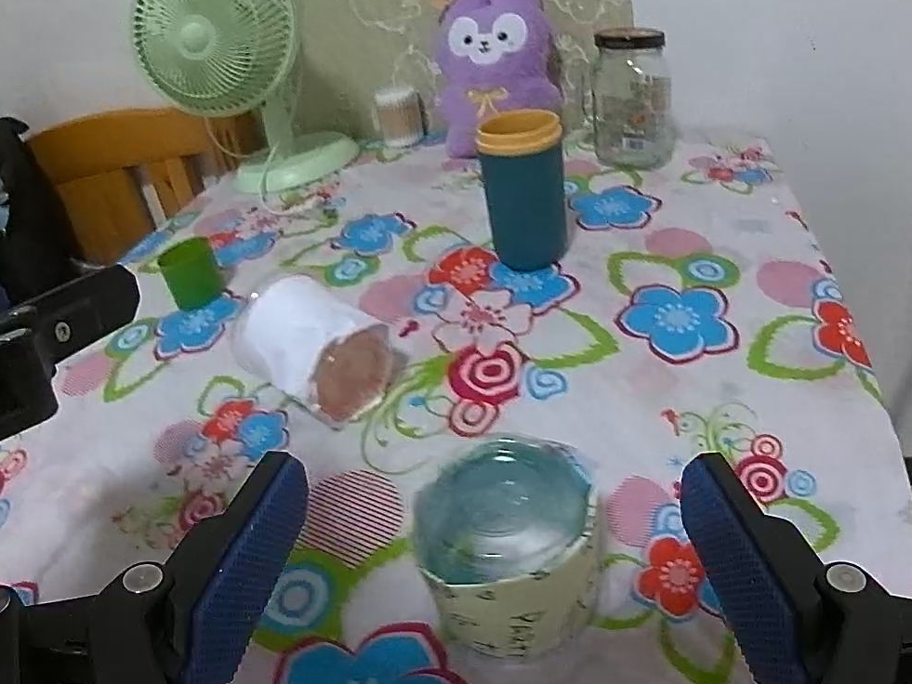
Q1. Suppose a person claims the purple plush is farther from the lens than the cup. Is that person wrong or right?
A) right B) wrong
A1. A) right

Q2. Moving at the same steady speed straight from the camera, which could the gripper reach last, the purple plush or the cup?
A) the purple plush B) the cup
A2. A) the purple plush

